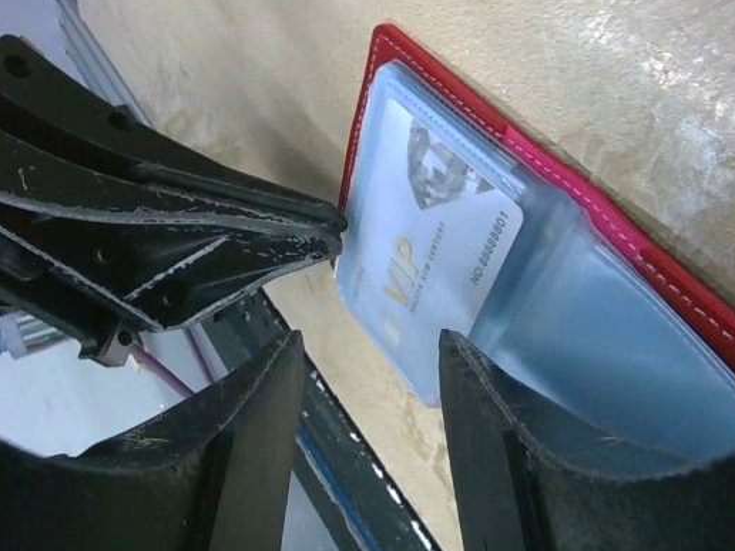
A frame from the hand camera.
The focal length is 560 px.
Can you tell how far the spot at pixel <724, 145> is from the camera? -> 9.8 centimetres.
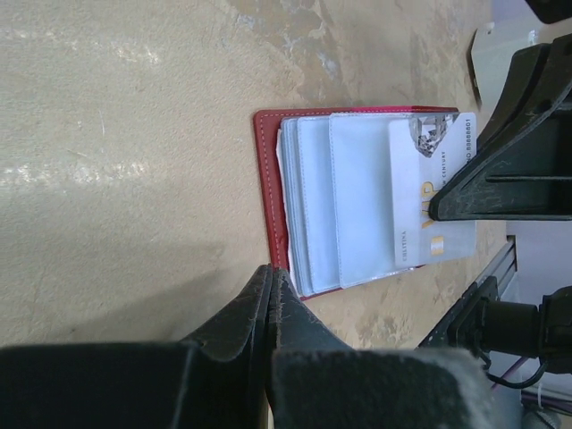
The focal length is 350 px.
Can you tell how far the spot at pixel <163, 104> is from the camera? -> 13.9 centimetres.
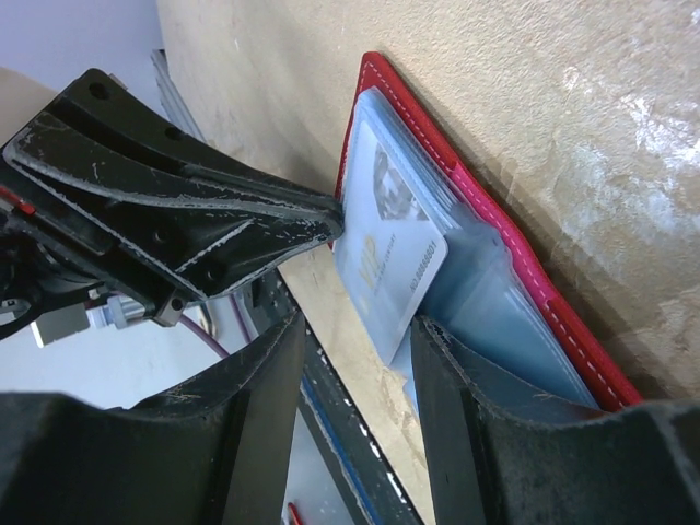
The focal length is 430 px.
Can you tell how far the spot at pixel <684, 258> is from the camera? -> 7.9 centimetres.
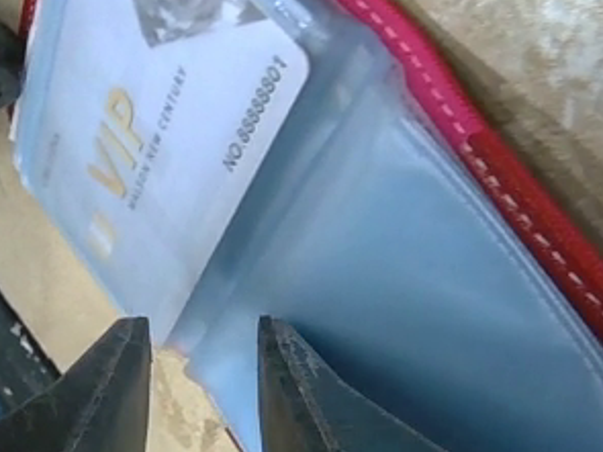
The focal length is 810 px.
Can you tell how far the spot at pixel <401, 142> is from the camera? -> 11.8 centimetres.
